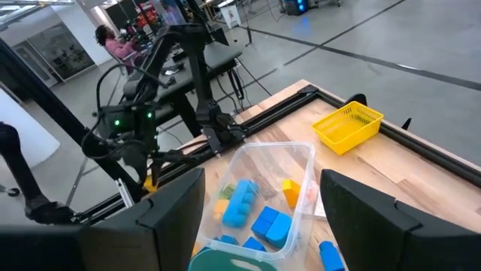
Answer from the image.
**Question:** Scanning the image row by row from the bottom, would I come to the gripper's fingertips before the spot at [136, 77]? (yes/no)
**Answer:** Yes

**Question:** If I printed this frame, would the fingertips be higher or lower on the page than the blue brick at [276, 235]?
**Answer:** Higher

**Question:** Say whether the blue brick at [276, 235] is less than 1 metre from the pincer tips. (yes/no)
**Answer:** Yes

